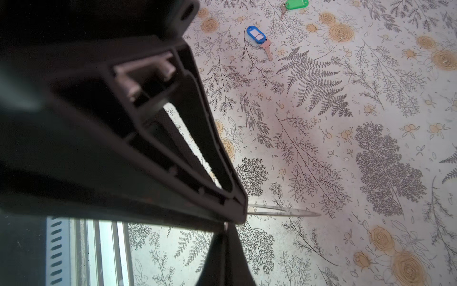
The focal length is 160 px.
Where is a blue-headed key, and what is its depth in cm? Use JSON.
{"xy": [254, 33], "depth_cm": 32.9}
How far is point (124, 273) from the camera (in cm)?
24.2
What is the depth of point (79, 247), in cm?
25.6
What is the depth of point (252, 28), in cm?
33.3
